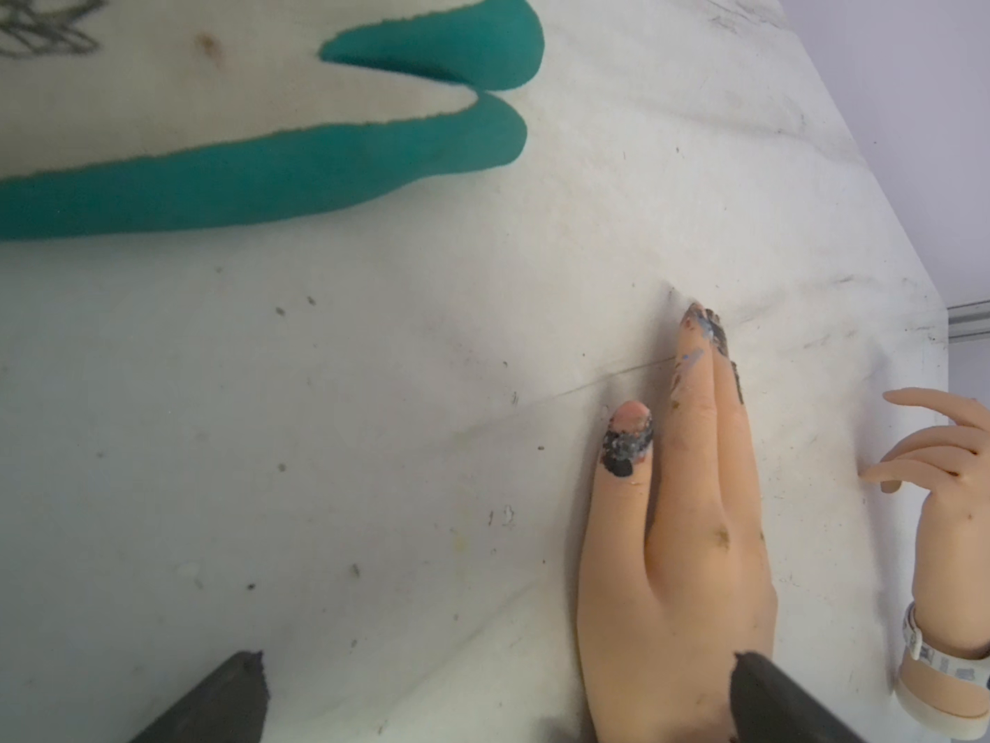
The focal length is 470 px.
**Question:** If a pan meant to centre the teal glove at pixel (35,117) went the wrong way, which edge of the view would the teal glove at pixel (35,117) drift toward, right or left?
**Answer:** left

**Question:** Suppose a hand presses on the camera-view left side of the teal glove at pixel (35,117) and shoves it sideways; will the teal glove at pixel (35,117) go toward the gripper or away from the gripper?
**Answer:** toward the gripper

